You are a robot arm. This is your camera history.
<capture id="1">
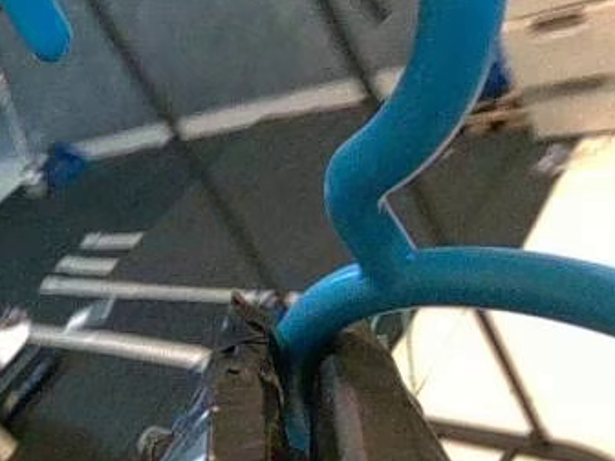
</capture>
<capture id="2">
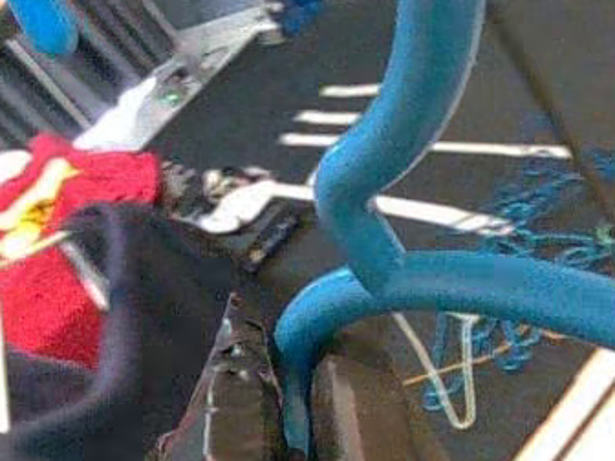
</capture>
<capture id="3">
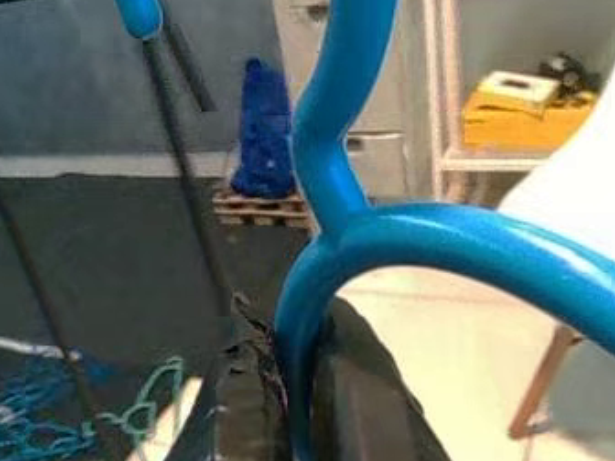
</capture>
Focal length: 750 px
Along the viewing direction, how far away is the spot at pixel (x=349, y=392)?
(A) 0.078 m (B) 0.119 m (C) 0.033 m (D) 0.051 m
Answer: A
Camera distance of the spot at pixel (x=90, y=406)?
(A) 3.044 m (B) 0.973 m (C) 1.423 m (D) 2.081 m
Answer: B
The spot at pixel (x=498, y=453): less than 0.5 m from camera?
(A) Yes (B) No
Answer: B
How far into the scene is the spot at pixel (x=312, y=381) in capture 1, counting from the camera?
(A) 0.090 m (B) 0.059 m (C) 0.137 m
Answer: A
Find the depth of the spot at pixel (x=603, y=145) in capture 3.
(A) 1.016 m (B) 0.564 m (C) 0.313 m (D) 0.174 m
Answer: A
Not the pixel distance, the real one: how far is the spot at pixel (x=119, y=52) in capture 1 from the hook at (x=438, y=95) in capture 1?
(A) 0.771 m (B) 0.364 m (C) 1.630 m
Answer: A
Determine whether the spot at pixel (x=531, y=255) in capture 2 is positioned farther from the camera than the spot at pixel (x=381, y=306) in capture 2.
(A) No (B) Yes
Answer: B
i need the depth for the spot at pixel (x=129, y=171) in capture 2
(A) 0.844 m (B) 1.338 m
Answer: B
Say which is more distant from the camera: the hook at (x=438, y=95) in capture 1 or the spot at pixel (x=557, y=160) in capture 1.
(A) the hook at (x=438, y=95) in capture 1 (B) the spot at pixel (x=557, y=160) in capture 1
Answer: B
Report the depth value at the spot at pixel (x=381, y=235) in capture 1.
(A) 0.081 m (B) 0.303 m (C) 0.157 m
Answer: A
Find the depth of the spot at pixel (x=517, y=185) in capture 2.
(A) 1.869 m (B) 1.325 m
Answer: B
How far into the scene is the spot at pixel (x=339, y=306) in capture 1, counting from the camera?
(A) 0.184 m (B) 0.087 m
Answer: B
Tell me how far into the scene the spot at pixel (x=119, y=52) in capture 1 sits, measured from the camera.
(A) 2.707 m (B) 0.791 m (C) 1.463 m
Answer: B
